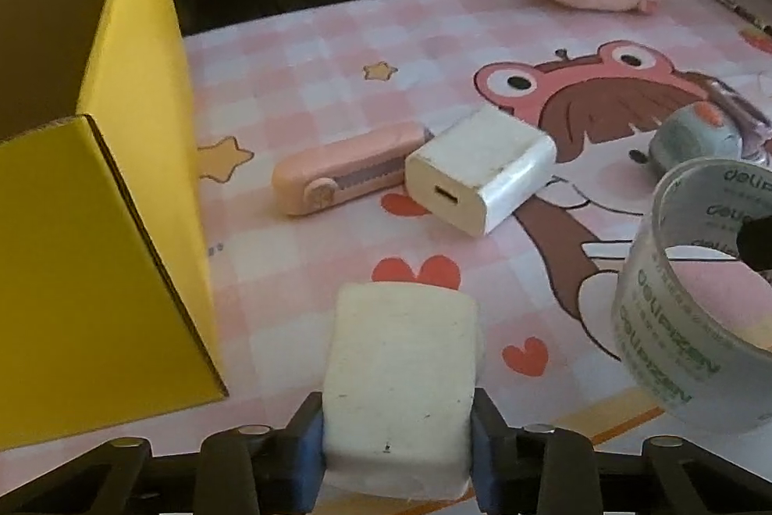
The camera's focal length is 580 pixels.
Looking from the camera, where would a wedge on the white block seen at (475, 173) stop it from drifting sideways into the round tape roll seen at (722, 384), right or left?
right
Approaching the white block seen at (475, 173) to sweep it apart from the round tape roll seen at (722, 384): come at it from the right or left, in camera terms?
right
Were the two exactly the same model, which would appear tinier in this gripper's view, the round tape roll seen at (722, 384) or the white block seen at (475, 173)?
the white block
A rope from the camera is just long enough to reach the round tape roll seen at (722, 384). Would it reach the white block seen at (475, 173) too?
no
